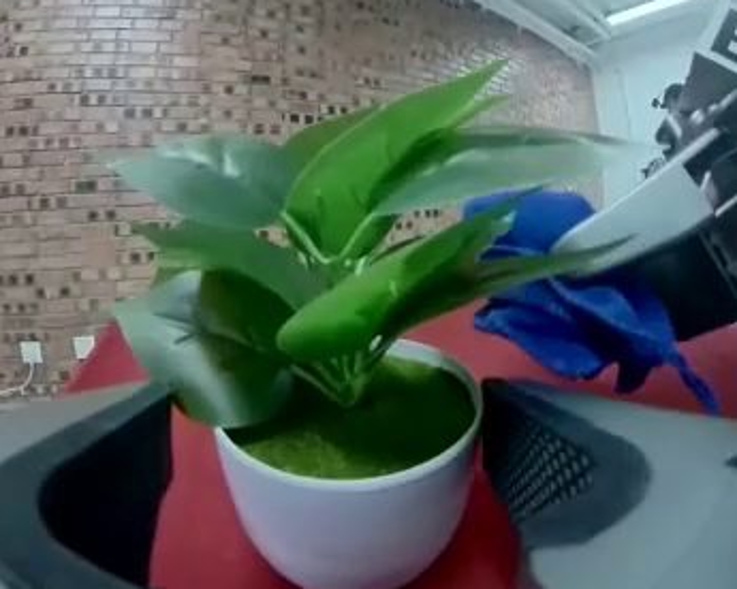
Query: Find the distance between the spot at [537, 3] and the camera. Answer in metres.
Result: The estimated depth of the spot at [537, 3] from the camera is 2.388 metres.
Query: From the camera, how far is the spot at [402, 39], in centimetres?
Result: The range from the camera to the spot at [402, 39] is 170.7 centimetres.
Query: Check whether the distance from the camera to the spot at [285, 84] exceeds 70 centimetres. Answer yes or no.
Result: Yes
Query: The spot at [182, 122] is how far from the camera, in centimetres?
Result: The spot at [182, 122] has a depth from the camera of 120.6 centimetres.
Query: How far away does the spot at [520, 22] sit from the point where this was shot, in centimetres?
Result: The spot at [520, 22] sits 229.1 centimetres from the camera.
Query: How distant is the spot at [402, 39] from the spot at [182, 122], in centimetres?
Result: Going straight from the spot at [182, 122] to the spot at [402, 39] covers 150.7 centimetres.
